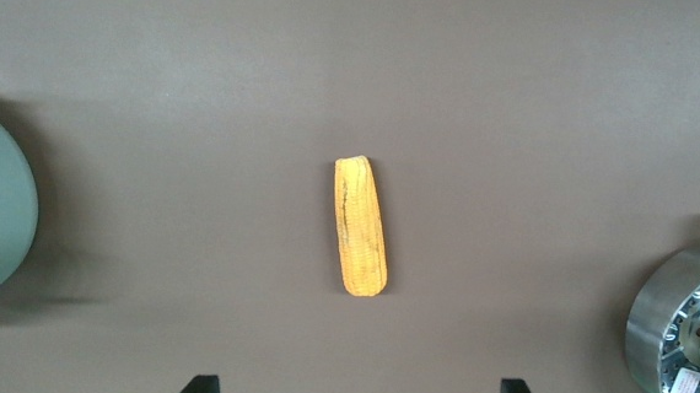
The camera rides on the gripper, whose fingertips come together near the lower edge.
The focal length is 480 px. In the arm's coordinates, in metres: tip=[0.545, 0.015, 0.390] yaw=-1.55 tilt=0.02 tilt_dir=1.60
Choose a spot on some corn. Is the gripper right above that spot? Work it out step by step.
Corn: at (359, 221)
Where the gripper would land: (389, 229)
Offset right in the picture: about -0.032 m
Offset up in the picture: about 0.015 m
Picture right, in the arm's axes = (cos(yaw), sin(yaw)) = (cos(-1.55), sin(-1.55)) = (0.021, -1.000)
Picture up, in the arm's axes = (-sin(yaw), cos(yaw)) = (1.000, 0.021)
Move = offset right * picture right + offset up * picture up = -0.032 * (0.021, -1.000) + 0.015 * (1.000, 0.021) = (0.014, 0.032) m
Goal = tip + move = (0.545, 0.015) + (0.014, 0.032) = (0.559, 0.047) m
Length of the move = sqrt(0.014^2 + 0.032^2) = 0.035 m
Lined up (within 0.02 m)? 0.035 >= 0.02, so no
